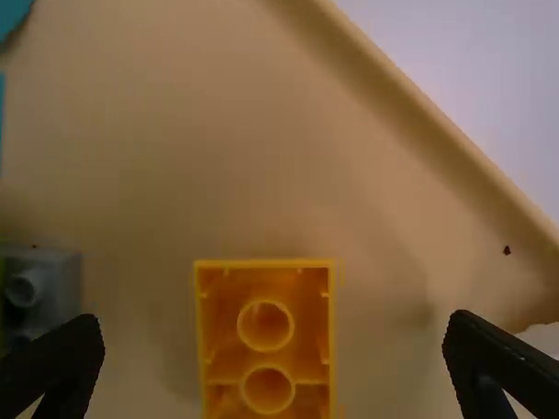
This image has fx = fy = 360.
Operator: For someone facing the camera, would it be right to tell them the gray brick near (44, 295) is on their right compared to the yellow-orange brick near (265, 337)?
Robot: yes
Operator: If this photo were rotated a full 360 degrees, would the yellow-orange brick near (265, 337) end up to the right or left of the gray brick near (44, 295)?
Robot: right
